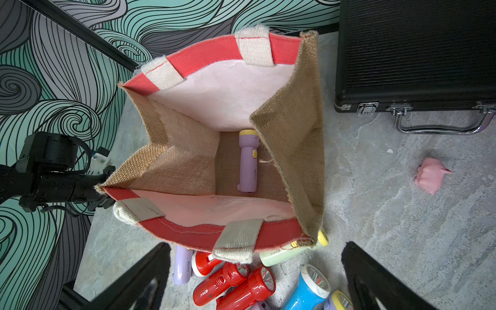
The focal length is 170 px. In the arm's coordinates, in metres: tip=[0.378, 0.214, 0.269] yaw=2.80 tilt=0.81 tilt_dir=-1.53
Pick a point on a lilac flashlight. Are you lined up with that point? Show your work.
Lilac flashlight: at (248, 136)
Where the gripper would land if lowered straight down: (269, 241)
Error right in the picture ~ -0.099 m
Error up in the picture ~ 0.159 m
Picture right, in the arm's axes = (cos(yaw), sin(yaw)) = (cos(2.80), sin(2.80)) = (-0.942, 0.335)
Picture up, in the arm's axes = (-sin(yaw), cos(yaw)) = (-0.335, -0.942)
Move = error right * picture right + error up * picture up = -0.099 * (-0.942, 0.335) + 0.159 * (-0.335, -0.942) = (0.040, -0.183) m
Target = tip + move = (0.378, 0.214) + (0.040, -0.183) = (0.418, 0.031) m
Length of the move = sqrt(0.040**2 + (-0.183)**2) = 0.187 m
Lined up (within 0.02 m)? 0.187 >= 0.02, so no
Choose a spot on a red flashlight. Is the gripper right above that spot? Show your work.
Red flashlight: at (228, 277)
Where the gripper would land if lowered straight down: (269, 241)
Error right in the picture ~ -0.140 m
Error up in the picture ~ -0.096 m
Picture right, in the arm's axes = (cos(yaw), sin(yaw)) = (cos(2.80), sin(2.80)) = (-0.942, 0.335)
Picture up, in the arm's axes = (-sin(yaw), cos(yaw)) = (-0.335, -0.942)
Move = error right * picture right + error up * picture up = -0.140 * (-0.942, 0.335) + (-0.096) * (-0.335, -0.942) = (0.164, 0.044) m
Target = tip + move = (0.378, 0.214) + (0.164, 0.044) = (0.542, 0.258) m
Length of the move = sqrt(0.164**2 + 0.044**2) = 0.170 m
Lined up (within 0.02 m)? 0.170 >= 0.02, so no
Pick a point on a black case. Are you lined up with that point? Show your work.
Black case: at (417, 49)
Where the gripper would land if lowered straight down: (269, 241)
Error right in the picture ~ 0.195 m
Error up in the picture ~ 0.242 m
Picture right, in the arm's axes = (cos(yaw), sin(yaw)) = (cos(2.80), sin(2.80)) = (-0.942, 0.335)
Picture up, in the arm's axes = (-sin(yaw), cos(yaw)) = (-0.335, -0.942)
Move = error right * picture right + error up * picture up = 0.195 * (-0.942, 0.335) + 0.242 * (-0.335, -0.942) = (-0.265, -0.163) m
Target = tip + move = (0.378, 0.214) + (-0.265, -0.163) = (0.113, 0.051) m
Length of the move = sqrt((-0.265)**2 + (-0.163)**2) = 0.311 m
Lined up (within 0.02 m)? 0.311 >= 0.02, so no
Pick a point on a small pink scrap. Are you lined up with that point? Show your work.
Small pink scrap: at (431, 173)
Where the gripper would land if lowered straight down: (269, 241)
Error right in the picture ~ 0.190 m
Error up in the picture ~ 0.069 m
Picture right, in the arm's axes = (cos(yaw), sin(yaw)) = (cos(2.80), sin(2.80)) = (-0.942, 0.335)
Picture up, in the arm's axes = (-sin(yaw), cos(yaw)) = (-0.335, -0.942)
Move = error right * picture right + error up * picture up = 0.190 * (-0.942, 0.335) + 0.069 * (-0.335, -0.942) = (-0.202, -0.001) m
Target = tip + move = (0.378, 0.214) + (-0.202, -0.001) = (0.176, 0.213) m
Length of the move = sqrt((-0.202)**2 + (-0.001)**2) = 0.202 m
Lined up (within 0.02 m)? 0.202 >= 0.02, so no
